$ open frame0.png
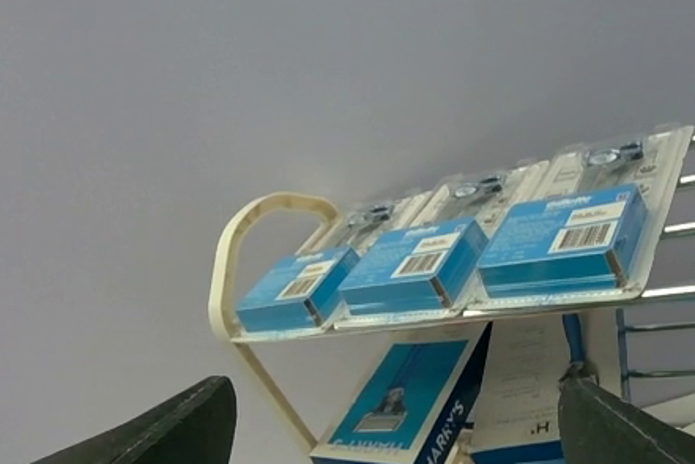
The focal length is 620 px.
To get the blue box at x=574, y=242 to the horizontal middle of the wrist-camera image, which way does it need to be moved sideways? left
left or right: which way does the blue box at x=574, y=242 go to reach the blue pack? left
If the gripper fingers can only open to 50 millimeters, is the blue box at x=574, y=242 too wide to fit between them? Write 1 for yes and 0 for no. 1
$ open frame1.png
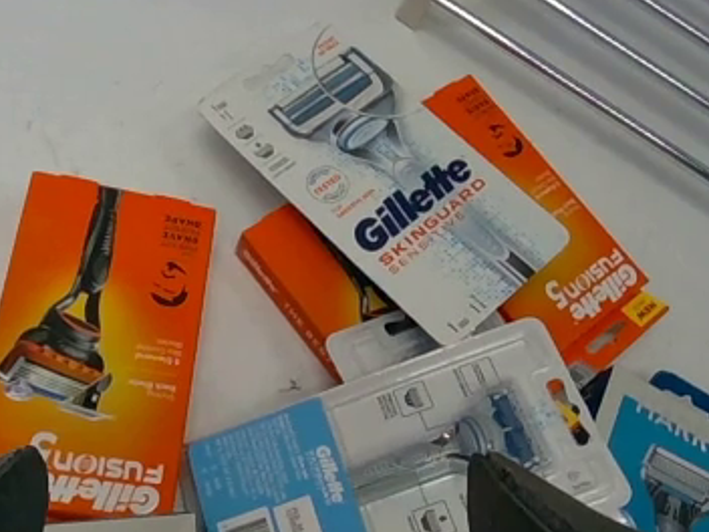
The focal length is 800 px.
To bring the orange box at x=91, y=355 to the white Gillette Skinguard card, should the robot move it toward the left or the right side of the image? right
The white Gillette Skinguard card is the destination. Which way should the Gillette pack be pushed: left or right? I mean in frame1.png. right
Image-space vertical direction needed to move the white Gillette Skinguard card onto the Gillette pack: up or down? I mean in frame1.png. down
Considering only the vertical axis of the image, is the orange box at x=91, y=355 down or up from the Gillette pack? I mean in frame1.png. up
